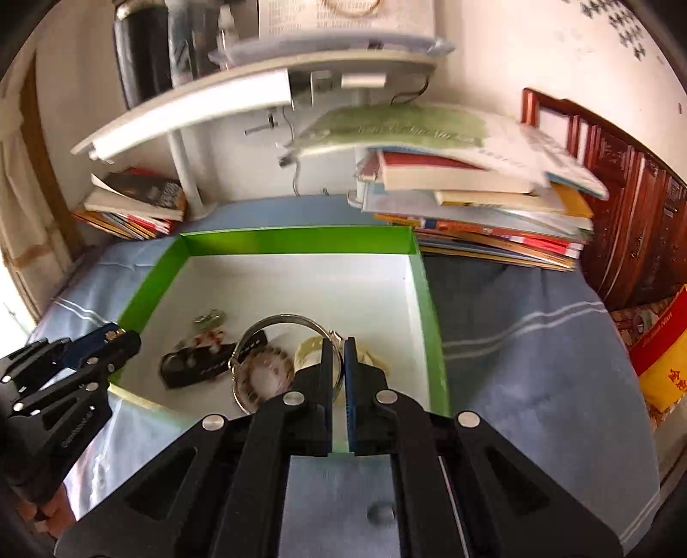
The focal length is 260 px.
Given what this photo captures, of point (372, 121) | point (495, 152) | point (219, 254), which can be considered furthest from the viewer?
point (219, 254)

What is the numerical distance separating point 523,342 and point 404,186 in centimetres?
19.3

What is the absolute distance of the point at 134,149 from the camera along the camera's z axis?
1.401 ft

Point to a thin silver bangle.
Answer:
(284,319)

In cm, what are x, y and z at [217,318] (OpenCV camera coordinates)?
(-13.2, 4.3, 26.3)

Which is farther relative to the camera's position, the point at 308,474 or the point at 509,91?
the point at 509,91

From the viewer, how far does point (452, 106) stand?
306 millimetres

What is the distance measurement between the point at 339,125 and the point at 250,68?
12.7cm

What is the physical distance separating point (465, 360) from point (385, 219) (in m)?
0.17

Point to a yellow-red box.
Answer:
[665,368]

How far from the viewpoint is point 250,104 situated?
6.46 inches

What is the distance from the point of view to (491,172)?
213 millimetres

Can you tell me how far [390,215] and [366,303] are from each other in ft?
0.32

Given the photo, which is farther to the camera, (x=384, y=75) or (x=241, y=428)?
(x=384, y=75)

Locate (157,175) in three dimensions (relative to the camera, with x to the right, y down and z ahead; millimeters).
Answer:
(-414, -234, 464)

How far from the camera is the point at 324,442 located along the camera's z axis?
0.208ft

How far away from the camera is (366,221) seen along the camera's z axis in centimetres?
41.1

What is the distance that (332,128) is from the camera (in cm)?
24.8

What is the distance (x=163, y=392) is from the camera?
0.635 feet
